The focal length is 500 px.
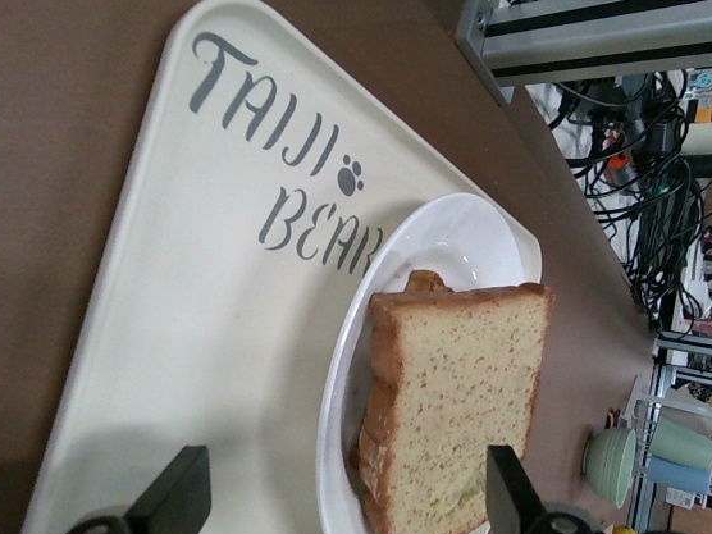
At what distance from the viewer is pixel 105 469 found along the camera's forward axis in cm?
16.8

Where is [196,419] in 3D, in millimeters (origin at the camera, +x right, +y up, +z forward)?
(-61, -59, 194)

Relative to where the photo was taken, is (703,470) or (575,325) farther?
(703,470)

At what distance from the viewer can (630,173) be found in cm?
68.6

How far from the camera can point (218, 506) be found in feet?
0.676

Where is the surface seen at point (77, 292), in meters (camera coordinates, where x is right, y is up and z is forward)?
(-0.087, -0.008, 0.158)

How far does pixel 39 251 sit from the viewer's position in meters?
0.149

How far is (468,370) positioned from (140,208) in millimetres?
165

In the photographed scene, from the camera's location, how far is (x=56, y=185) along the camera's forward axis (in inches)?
5.92

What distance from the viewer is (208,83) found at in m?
0.184

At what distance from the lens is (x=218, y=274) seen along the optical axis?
19.5cm

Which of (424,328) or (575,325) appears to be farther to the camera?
(575,325)

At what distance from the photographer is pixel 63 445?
155 millimetres

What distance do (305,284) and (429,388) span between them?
0.076m

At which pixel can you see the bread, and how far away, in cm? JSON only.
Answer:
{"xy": [460, 407], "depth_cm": 24.6}

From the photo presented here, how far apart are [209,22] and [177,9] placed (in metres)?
0.011

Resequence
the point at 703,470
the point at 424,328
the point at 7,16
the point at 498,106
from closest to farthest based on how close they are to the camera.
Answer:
the point at 7,16 → the point at 424,328 → the point at 498,106 → the point at 703,470

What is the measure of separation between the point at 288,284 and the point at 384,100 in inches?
4.52
